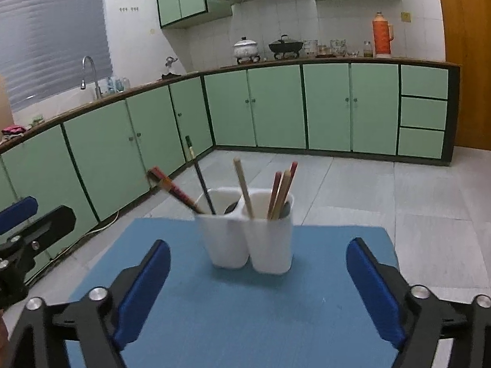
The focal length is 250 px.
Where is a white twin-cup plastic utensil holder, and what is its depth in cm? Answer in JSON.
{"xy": [222, 232], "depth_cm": 36.6}
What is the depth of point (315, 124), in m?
1.92
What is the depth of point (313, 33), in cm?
204.6
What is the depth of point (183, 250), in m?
0.47
